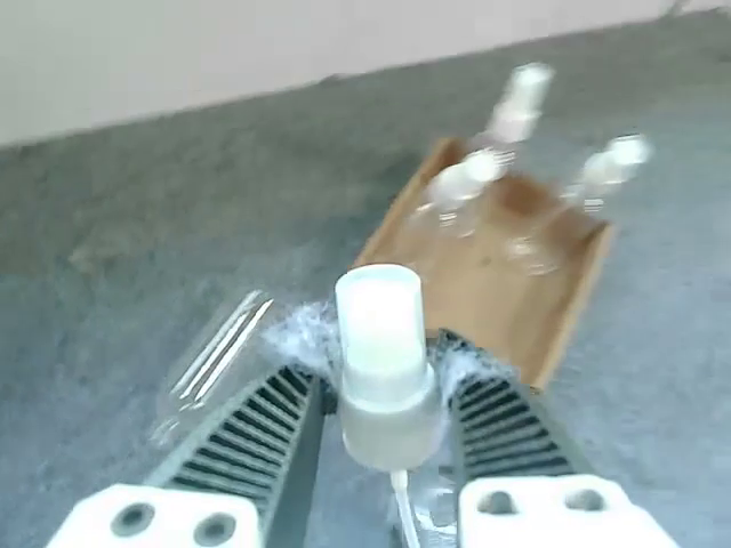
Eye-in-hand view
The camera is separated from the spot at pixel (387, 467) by 12.2 cm.
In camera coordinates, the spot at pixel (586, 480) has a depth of 7.9 cm.
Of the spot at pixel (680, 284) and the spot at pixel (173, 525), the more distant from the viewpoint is the spot at pixel (680, 284).
